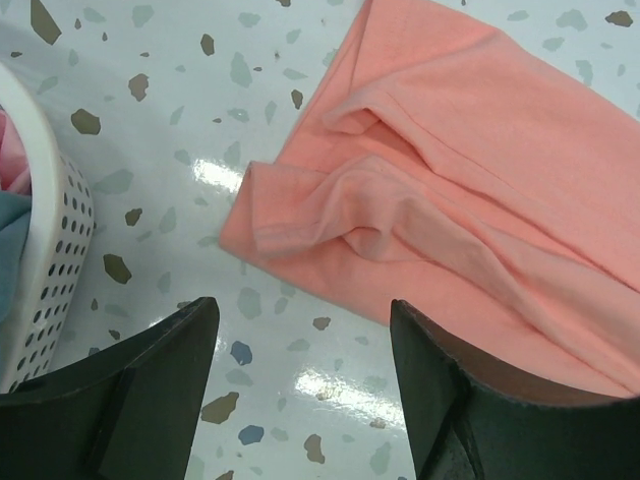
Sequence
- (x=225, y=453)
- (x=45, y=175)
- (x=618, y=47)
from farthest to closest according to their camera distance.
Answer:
1. (x=618, y=47)
2. (x=225, y=453)
3. (x=45, y=175)

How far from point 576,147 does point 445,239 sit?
0.373 feet

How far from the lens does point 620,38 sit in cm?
26.9

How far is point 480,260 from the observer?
25.6cm

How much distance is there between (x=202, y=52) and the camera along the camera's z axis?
0.250 meters

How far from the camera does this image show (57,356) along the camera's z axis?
0.238 meters

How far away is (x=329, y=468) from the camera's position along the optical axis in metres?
0.247

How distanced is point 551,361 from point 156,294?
259 millimetres

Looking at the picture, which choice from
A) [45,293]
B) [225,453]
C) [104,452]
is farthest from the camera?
[225,453]

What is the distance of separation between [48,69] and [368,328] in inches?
10.04

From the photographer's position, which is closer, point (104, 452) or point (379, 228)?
point (104, 452)

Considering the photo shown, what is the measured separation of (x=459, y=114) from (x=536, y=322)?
0.147m

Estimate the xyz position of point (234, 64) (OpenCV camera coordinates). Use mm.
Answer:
(-54, -111, 251)

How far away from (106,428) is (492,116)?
0.270m

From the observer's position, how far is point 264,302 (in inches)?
9.75

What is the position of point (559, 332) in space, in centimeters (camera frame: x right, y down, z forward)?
(15.9, 6.1, 25.8)

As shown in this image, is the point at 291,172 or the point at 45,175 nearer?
the point at 45,175

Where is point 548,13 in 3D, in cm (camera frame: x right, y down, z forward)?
(15.6, -15.5, 26.6)

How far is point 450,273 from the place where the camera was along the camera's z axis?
256mm

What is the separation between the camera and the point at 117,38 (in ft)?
0.809

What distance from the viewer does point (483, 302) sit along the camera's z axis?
257mm

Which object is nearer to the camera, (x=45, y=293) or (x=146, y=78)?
(x=45, y=293)

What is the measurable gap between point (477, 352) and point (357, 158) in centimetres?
18.0
